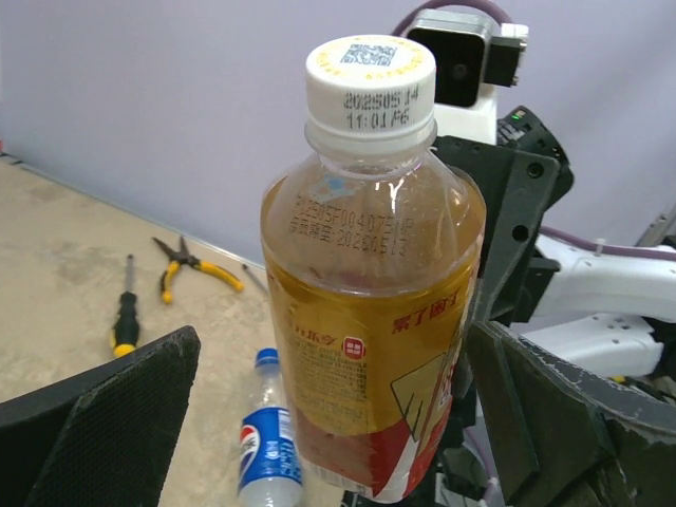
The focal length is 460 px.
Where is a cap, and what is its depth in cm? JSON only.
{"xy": [369, 71], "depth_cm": 9.8}
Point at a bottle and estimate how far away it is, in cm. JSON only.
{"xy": [375, 216], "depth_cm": 11.0}
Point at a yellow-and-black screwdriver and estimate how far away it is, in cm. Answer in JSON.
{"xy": [126, 330], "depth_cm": 49.7}
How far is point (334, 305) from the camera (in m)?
0.11
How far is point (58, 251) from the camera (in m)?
0.59
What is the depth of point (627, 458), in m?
0.07
